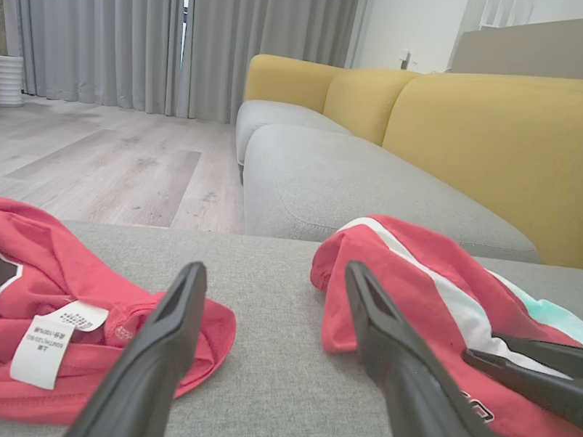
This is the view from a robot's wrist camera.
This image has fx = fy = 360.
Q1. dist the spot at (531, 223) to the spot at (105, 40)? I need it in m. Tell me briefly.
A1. About 3.55 m.

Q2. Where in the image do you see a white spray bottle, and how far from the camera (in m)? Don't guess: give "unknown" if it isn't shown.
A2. unknown

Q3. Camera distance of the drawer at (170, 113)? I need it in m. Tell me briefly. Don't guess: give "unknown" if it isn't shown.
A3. unknown

